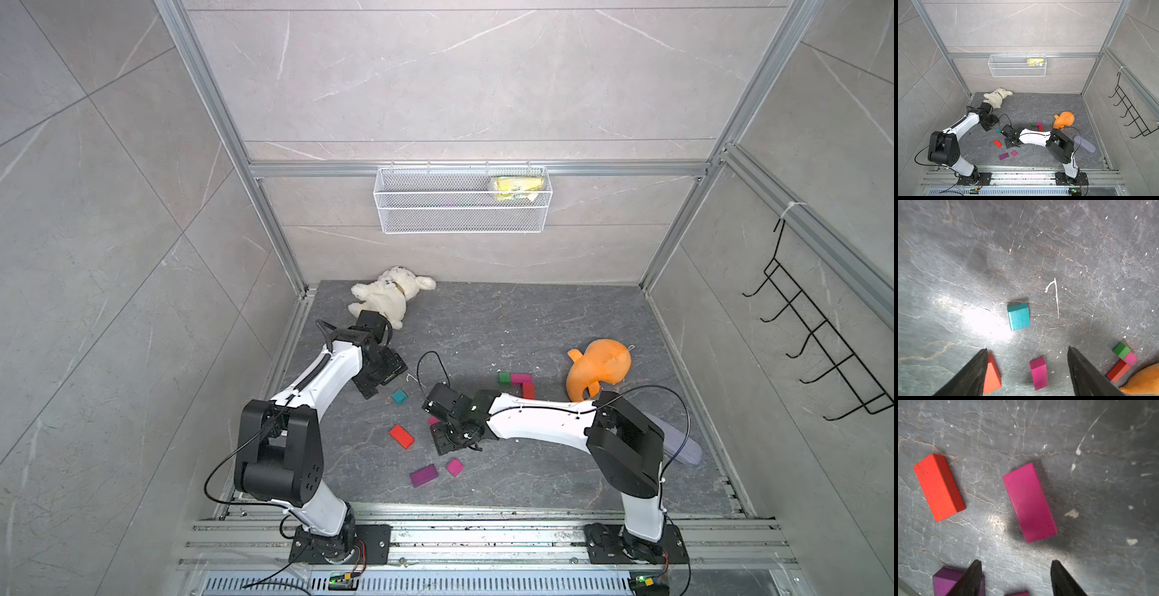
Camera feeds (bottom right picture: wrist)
How far from the camera would you say the magenta rectangular block located at (1029,502) is?
(A) 42 mm (B) 107 mm (C) 170 mm (D) 67 mm
Answer:
(B) 107 mm
How far should you strafe to line up with the magenta rectangular block located at (1029,502)?
Answer:
right by 8 mm
Up or down from the gripper's aim in the wrist cam: how far to the magenta rectangular block located at (1029,502)?
(A) down by 34 mm (B) up by 34 mm
Answer:
(B) up by 34 mm
